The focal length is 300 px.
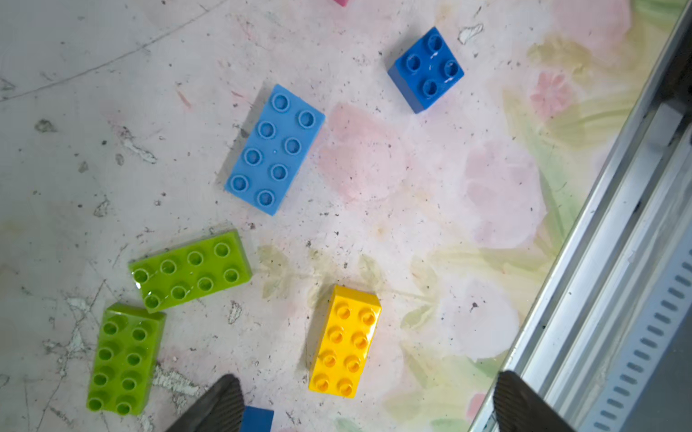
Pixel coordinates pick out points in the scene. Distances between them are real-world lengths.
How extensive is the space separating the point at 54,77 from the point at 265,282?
0.160 metres

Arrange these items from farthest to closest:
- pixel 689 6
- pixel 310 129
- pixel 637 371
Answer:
1. pixel 637 371
2. pixel 689 6
3. pixel 310 129

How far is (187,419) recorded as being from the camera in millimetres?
78

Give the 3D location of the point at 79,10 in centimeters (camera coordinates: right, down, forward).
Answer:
(-14.5, -10.6, 18.0)

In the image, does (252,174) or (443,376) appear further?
(443,376)

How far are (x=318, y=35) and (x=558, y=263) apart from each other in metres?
0.229

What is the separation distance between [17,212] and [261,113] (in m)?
0.155

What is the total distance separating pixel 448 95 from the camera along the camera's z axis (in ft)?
0.654

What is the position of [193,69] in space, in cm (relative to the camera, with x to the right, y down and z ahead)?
(-8.9, -8.1, 18.8)

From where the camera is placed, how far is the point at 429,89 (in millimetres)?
178

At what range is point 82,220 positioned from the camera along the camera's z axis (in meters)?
0.197

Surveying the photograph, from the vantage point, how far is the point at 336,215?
0.206 metres

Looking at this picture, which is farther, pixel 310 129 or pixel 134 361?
pixel 134 361

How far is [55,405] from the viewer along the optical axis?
0.213 meters

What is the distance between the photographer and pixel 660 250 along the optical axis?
22.3cm

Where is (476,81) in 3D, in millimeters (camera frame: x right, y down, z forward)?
(88, -85, 199)

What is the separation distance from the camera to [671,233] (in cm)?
22.2

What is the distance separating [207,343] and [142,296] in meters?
0.050

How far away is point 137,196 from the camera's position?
7.75 inches

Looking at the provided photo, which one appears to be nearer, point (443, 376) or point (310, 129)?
point (310, 129)

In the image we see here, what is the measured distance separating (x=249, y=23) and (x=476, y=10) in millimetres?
142

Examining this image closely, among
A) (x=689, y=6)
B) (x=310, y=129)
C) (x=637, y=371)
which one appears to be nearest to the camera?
(x=310, y=129)

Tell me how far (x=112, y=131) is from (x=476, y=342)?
27.7 centimetres
